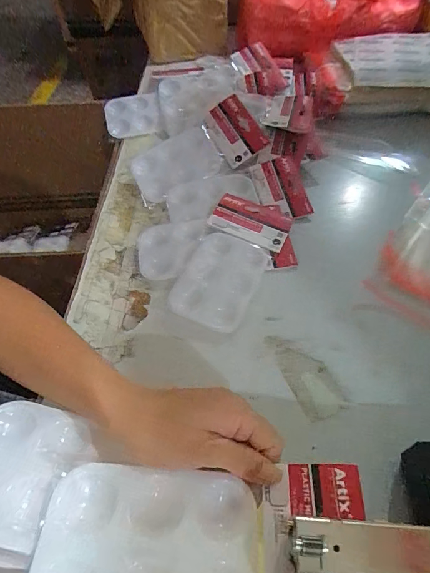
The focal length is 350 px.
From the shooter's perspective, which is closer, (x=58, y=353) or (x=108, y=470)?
(x=108, y=470)

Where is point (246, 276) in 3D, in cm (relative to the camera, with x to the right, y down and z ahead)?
(3.8, -1.2, 41.1)

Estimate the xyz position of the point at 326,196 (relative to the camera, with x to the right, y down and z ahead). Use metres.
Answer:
(0.162, -0.130, 0.505)

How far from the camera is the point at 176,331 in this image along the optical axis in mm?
377

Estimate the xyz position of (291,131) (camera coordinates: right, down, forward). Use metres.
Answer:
(0.112, -0.224, 0.510)

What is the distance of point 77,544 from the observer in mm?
192

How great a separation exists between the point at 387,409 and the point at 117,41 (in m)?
1.060

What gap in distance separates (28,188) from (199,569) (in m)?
0.954

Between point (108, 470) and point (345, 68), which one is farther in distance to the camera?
point (345, 68)

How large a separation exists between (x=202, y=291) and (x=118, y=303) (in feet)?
0.331

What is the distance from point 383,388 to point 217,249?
23.5 centimetres

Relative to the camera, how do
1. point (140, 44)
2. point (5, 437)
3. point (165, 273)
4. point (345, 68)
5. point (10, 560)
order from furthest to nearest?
point (140, 44), point (345, 68), point (165, 273), point (5, 437), point (10, 560)

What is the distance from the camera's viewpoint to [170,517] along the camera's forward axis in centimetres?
20.4

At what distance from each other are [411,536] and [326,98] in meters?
0.633

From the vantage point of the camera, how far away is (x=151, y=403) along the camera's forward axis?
22.5cm

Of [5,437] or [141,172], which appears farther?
[141,172]

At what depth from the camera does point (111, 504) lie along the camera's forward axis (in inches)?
8.09

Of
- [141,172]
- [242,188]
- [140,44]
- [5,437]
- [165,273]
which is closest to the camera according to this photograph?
[5,437]

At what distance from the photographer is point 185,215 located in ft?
1.526

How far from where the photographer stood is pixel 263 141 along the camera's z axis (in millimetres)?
501

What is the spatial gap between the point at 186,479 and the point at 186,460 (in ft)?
0.060

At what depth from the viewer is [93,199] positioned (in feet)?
2.914

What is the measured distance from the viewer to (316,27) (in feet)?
2.033
